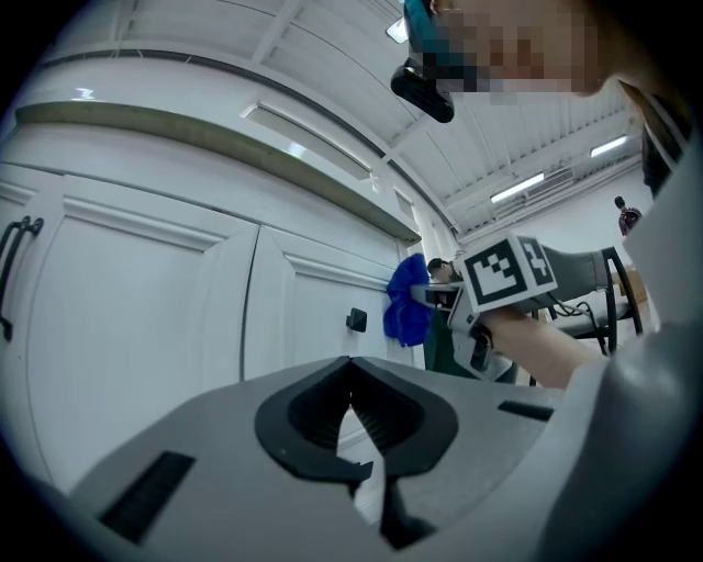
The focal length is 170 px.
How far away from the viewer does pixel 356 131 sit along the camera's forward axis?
1.700 metres

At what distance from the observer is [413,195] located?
8.625ft

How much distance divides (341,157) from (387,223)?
1.875 meters

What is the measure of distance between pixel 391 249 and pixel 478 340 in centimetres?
25.4

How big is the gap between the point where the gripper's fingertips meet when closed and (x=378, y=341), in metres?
0.164

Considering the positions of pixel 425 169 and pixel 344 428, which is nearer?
pixel 344 428

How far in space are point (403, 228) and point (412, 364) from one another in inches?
11.79

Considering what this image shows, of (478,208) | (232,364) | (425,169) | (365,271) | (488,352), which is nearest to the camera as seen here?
(232,364)

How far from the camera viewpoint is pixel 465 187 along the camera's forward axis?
2.602m

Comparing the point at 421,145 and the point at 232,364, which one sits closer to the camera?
the point at 232,364

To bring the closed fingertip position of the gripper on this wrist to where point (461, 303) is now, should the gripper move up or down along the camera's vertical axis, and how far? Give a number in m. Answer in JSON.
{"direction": "up", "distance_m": 0.027}

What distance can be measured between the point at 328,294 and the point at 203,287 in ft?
0.479

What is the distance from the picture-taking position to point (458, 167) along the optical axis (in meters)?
2.223

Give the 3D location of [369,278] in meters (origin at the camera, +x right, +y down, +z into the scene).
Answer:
(0.034, -0.003, 0.278)

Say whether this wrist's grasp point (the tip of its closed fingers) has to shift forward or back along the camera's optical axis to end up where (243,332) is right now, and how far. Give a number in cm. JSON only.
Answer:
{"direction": "forward", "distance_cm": 2.8}

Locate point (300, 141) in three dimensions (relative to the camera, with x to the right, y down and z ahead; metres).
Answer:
(-0.473, -1.345, 1.287)

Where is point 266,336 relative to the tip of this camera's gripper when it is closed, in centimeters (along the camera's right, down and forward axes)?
(-9.1, 0.3, 4.0)

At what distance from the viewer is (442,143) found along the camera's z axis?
1.855m

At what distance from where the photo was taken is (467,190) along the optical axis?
259.1 centimetres

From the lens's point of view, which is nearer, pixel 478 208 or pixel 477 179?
pixel 477 179

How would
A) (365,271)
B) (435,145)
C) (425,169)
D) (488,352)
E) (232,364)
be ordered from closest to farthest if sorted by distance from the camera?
1. (232,364)
2. (488,352)
3. (365,271)
4. (435,145)
5. (425,169)

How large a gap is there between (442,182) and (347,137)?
193.8 centimetres

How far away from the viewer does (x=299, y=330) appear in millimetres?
181

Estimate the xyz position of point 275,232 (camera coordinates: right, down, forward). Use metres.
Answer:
(-0.090, -0.058, 0.186)

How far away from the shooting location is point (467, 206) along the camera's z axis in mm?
2920

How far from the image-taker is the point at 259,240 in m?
0.171

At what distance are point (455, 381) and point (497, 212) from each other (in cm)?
469.1
